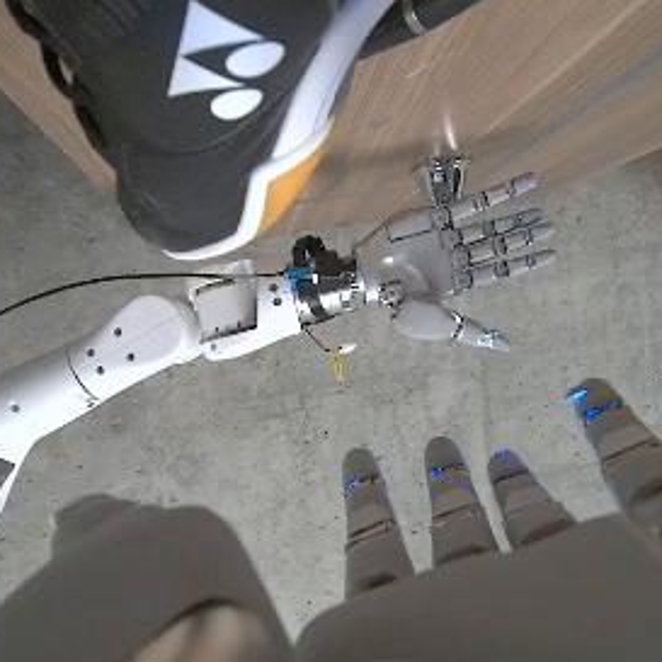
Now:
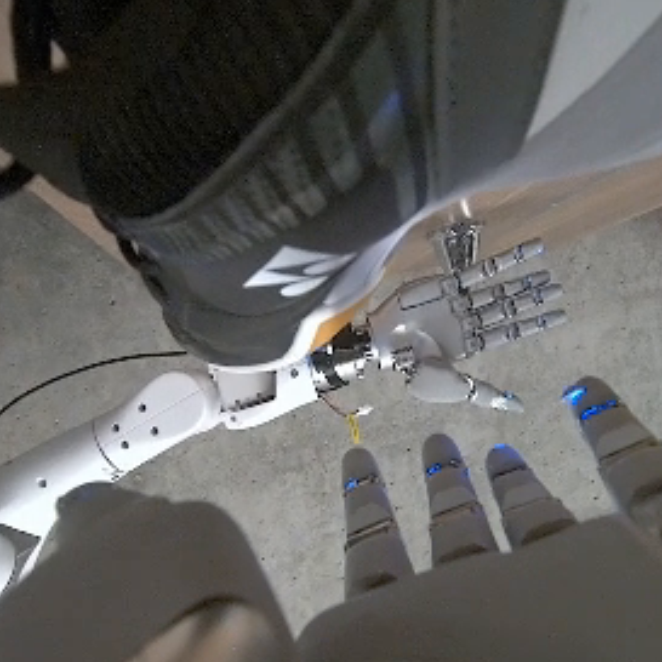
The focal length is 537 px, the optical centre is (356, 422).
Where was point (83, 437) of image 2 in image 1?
[57, 363]
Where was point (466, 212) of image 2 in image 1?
[452, 142]
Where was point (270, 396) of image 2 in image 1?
[251, 325]
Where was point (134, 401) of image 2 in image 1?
[109, 324]
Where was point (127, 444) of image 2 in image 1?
[102, 370]
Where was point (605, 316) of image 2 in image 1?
[593, 270]
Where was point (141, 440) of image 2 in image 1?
[117, 366]
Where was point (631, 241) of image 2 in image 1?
[623, 193]
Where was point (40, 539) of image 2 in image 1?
[13, 466]
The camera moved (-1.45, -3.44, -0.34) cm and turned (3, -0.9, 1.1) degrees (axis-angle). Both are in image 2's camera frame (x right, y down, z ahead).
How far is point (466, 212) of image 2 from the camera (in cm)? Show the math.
Same point in image 1: (452, 142)
Lens distortion: small, but non-square pixels can throw off triangulation
Depth ~ 57.7 cm
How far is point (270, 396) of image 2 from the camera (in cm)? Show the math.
Same point in image 1: (251, 325)
Lens distortion: small, but non-square pixels can throw off triangulation
Depth ~ 54.4 cm
